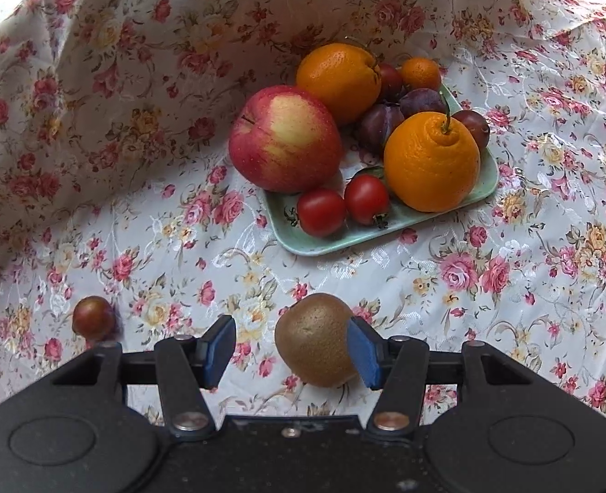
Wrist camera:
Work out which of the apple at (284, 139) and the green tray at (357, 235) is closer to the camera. apple
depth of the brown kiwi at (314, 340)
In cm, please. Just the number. 17.8
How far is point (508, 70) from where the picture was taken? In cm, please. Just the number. 27.4
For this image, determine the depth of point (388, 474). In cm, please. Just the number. 4.4
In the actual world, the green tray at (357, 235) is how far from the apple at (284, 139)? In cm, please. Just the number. 8.3
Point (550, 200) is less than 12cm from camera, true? no
